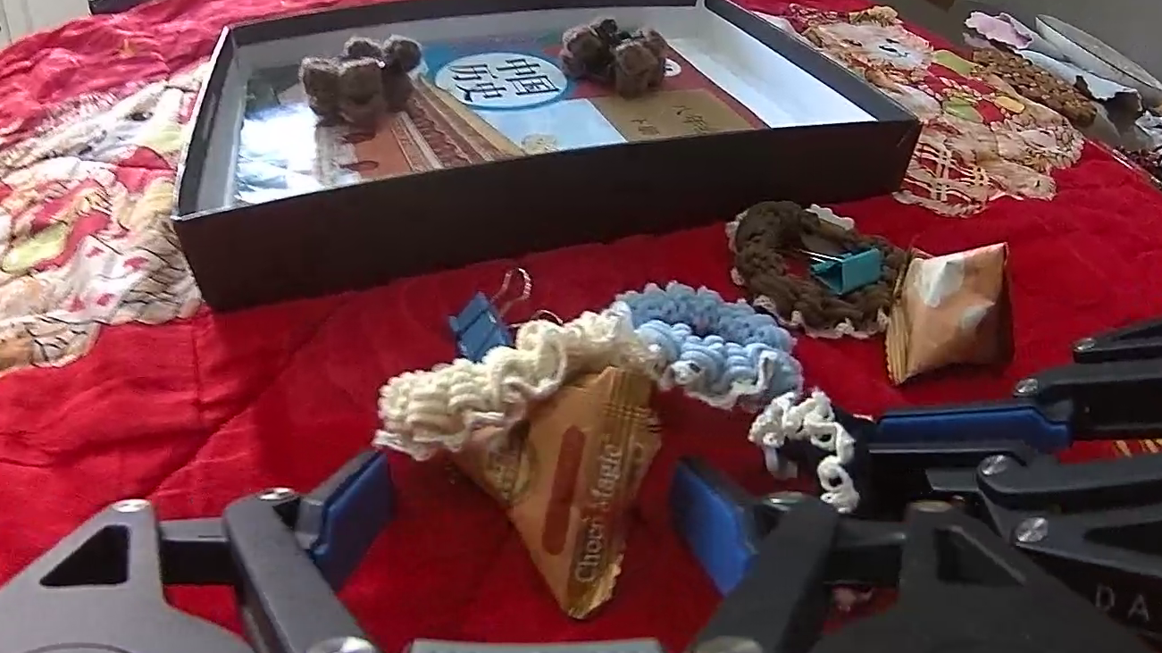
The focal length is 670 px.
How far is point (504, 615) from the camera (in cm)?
14.4
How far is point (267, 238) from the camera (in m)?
0.205
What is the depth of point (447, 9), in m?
0.379
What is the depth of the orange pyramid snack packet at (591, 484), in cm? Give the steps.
Actual size ~ 4.1 cm
Edges: (520, 537), (660, 434)
Size in the image = sqrt((660 - 520)**2 + (537 - 434)**2) = 174 px
Depth = focal length * actual size / size in the image = 670 * 4.1 / 174 = 15.8 cm
